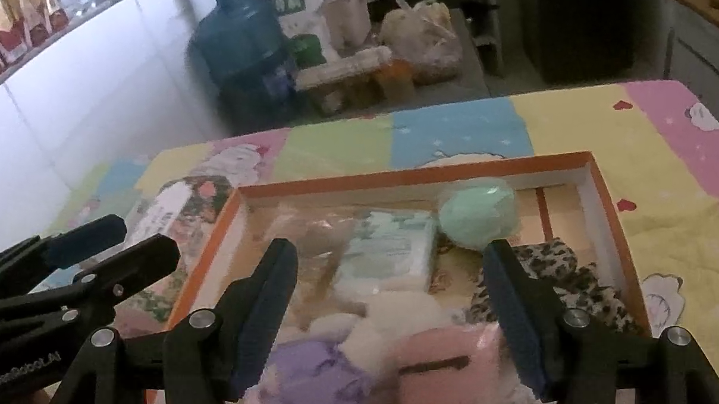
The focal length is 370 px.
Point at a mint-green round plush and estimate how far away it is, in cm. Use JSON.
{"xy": [476, 213], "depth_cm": 20.6}
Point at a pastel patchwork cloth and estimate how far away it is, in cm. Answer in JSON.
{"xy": [693, 195], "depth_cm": 21.1}
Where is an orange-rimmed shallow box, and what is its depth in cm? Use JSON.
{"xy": [609, 213], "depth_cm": 20.2}
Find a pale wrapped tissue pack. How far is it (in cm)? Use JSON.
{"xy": [389, 255], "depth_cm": 21.9}
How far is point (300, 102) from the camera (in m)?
1.05
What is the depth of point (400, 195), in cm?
28.2
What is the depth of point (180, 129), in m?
0.86
